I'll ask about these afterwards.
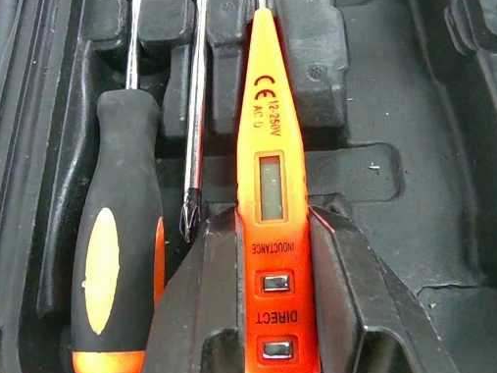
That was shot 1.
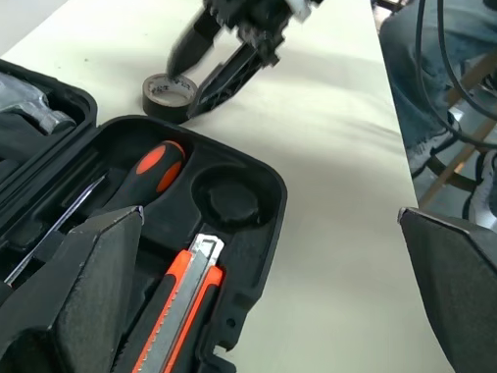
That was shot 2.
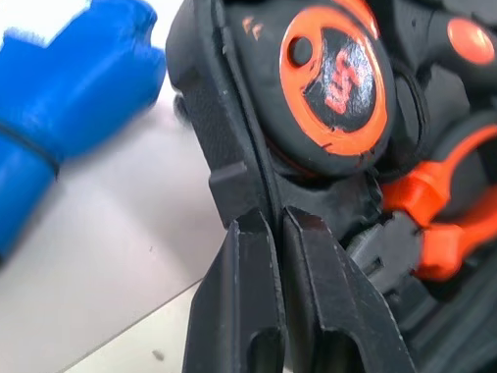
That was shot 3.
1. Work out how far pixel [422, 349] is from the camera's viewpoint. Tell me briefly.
14.2 centimetres or so.
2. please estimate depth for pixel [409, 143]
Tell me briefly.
Pixel [409, 143] sits about 14.4 centimetres away.
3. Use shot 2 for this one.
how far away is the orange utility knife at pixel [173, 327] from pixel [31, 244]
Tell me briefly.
Estimated: 8.9 centimetres.
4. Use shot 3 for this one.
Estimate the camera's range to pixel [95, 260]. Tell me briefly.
The camera is 18.0 centimetres from pixel [95, 260].
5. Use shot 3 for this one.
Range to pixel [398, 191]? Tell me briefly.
Roughly 14.5 centimetres from the viewpoint.
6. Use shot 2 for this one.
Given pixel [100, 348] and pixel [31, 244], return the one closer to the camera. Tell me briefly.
It's pixel [100, 348].
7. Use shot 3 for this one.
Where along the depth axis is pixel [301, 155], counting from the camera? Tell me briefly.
Its depth is about 10.4 centimetres.
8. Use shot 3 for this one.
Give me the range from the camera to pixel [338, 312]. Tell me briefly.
Maybe 6.1 centimetres.
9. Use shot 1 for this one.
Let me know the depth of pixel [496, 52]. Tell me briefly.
It's roughly 10.9 centimetres from the lens.
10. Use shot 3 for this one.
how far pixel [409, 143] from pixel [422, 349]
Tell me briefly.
Approximately 7.7 centimetres.
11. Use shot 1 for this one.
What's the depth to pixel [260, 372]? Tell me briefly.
Somewhere near 8.4 centimetres.
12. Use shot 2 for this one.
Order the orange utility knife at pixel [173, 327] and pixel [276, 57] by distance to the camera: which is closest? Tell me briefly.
The orange utility knife at pixel [173, 327], it seems.
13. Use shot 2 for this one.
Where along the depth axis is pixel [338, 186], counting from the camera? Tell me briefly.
Depth: 30.4 centimetres.
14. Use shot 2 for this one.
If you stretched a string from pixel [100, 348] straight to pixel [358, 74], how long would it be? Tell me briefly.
Straight line: 42.0 centimetres.
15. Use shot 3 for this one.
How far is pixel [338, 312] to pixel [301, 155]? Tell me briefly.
My estimate is 5.1 centimetres.
